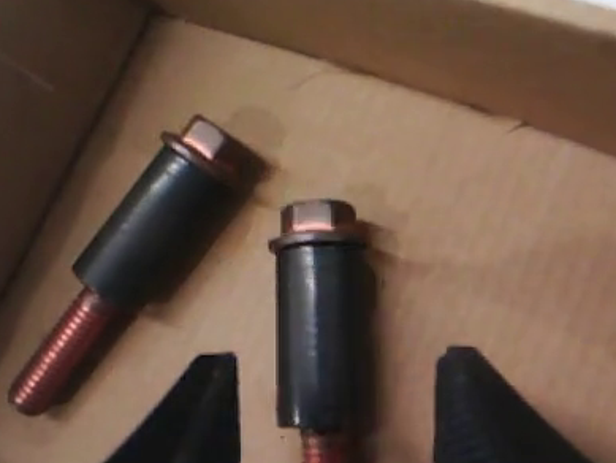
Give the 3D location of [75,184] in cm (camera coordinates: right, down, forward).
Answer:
(-5.6, -1.1, 19.0)

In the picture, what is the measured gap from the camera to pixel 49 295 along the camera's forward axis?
188 mm

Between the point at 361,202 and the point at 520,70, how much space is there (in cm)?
4.8

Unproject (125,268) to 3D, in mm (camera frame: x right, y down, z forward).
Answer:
(-38, 8, 166)

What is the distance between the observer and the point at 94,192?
191mm

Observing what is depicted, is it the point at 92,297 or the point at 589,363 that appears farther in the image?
the point at 92,297

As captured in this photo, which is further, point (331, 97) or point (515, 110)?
point (331, 97)

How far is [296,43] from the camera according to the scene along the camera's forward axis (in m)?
0.174

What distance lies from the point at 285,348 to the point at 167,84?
7.9cm

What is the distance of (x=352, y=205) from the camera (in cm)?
17.1

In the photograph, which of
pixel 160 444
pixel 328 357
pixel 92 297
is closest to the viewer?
pixel 160 444

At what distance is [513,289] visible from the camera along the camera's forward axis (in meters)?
0.158

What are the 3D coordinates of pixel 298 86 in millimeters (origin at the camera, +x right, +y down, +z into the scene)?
(-2, -35, 184)

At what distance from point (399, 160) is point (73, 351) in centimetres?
8.2

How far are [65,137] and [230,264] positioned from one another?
0.164 ft

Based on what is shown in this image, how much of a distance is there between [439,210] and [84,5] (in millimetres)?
91

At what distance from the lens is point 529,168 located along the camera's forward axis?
6.37 inches

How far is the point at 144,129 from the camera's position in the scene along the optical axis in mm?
193

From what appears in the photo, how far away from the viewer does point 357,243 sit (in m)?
0.155

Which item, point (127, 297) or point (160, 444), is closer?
point (160, 444)

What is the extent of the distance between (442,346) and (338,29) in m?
0.068

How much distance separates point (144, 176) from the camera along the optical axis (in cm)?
17.0

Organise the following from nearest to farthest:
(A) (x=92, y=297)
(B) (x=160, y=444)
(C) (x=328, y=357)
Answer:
(B) (x=160, y=444) < (C) (x=328, y=357) < (A) (x=92, y=297)
